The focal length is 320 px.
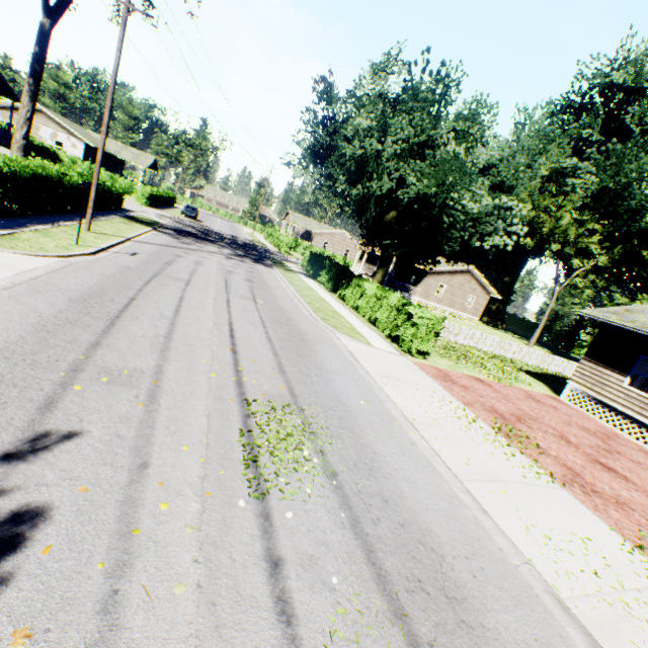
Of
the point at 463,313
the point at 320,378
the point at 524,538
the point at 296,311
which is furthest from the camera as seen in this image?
the point at 463,313

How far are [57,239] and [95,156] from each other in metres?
46.8

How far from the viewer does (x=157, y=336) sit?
743 cm

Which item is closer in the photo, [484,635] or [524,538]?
[484,635]

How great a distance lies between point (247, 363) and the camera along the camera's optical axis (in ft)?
25.5

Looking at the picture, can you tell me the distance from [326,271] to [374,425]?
1963cm

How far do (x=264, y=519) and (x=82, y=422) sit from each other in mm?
2737

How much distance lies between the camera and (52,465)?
3.59 meters

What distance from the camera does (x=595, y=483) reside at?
8.40m

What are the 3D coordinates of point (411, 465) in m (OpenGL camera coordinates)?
(1.65, -2.67, -6.11)

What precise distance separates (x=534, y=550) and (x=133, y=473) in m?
5.93

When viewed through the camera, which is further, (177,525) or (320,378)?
(320,378)

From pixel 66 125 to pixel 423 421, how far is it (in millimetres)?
54997

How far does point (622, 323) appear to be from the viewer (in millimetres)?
14391

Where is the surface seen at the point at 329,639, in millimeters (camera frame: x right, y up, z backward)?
(51, -2877, -2955)

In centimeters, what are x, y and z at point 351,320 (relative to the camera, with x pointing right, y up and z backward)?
(144, 18, -1672)

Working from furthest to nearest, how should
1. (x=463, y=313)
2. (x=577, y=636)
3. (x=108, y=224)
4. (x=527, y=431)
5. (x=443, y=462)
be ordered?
(x=463, y=313), (x=108, y=224), (x=527, y=431), (x=443, y=462), (x=577, y=636)

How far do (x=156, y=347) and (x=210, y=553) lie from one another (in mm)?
4728

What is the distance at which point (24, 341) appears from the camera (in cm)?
551

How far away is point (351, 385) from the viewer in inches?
345

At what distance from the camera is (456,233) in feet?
47.6

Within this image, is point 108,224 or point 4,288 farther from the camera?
point 108,224

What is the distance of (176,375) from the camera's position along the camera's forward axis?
245 inches
